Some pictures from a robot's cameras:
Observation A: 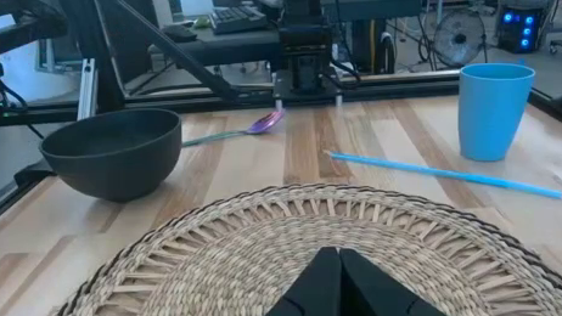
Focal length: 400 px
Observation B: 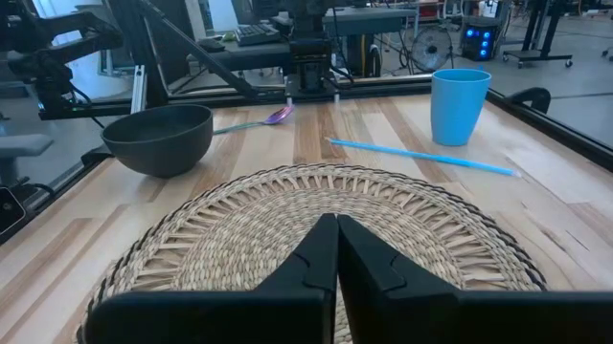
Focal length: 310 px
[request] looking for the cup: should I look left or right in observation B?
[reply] Right.
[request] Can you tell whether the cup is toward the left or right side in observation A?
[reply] Right.
